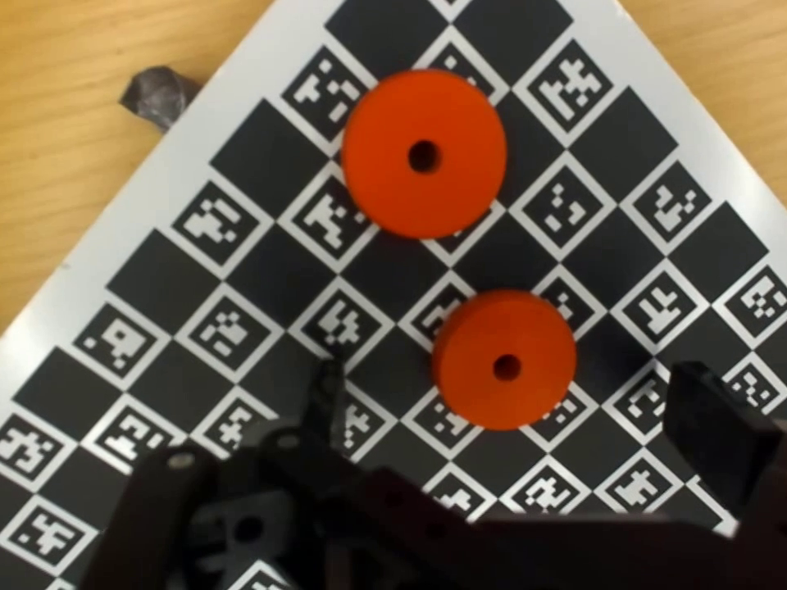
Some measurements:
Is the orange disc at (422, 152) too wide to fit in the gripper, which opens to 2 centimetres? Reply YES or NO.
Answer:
YES
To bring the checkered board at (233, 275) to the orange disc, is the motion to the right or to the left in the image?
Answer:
right
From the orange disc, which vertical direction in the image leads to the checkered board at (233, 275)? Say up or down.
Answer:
down
